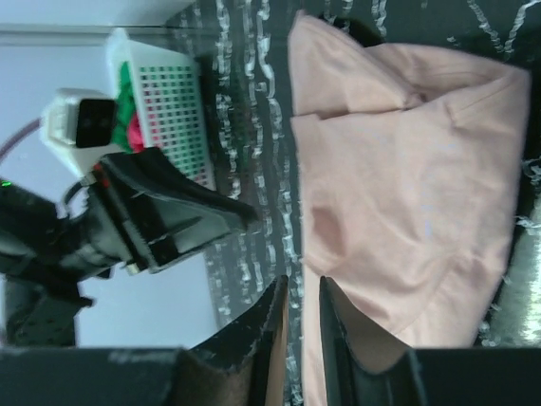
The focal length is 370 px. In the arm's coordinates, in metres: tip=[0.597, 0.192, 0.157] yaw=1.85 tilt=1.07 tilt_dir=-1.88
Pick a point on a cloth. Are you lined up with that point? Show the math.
Cloth: at (410, 132)
Going straight down, the gripper lands at: (476, 224)
Gap right in the image ≈ -0.041 m
Gap up in the image ≈ 0.048 m
Image right, in the arm's axes = (cos(yaw), sin(yaw)) = (cos(1.85), sin(1.85)) = (-0.276, 0.961)
Image up, in the arm's axes = (-sin(yaw), cos(yaw)) = (-0.961, -0.276)
Move = gap right × image right + gap up × image up = -0.041 × (-0.276, 0.961) + 0.048 × (-0.961, -0.276) = (-0.035, -0.053) m
Goal = tip + move = (0.597, 0.192) + (-0.035, -0.053) = (0.562, 0.139) m
Length of the move = √((-0.035)² + (-0.053)²) = 0.064 m
Lined up (within 0.02 m)? 0.064 ≥ 0.02, so no
